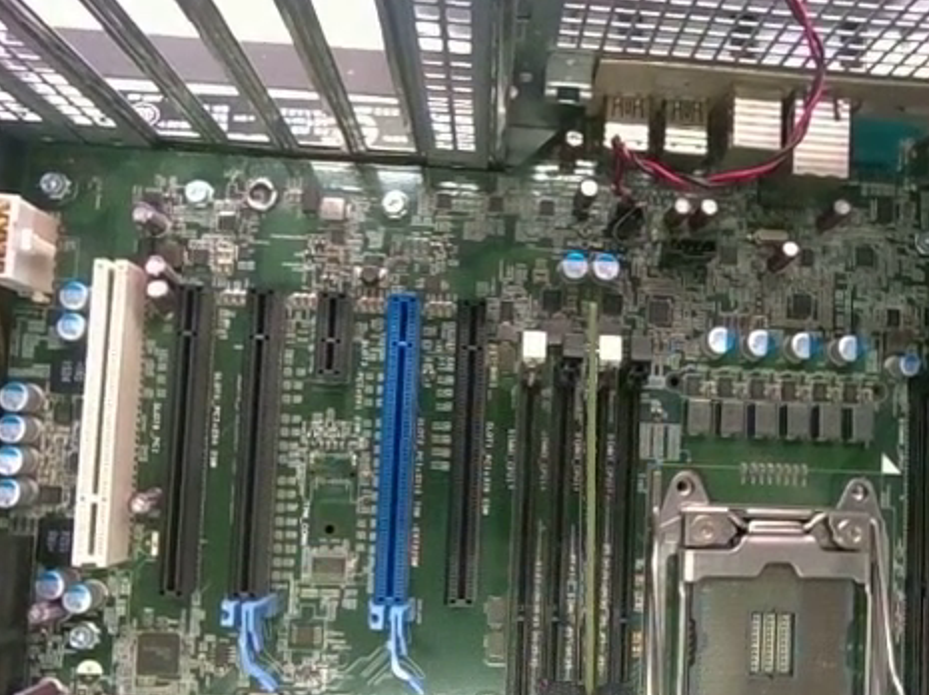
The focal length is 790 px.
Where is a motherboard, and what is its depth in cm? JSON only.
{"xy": [406, 450], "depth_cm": 23.0}
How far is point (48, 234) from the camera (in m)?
0.227
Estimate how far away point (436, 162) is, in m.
0.240
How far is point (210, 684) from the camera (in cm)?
22.8
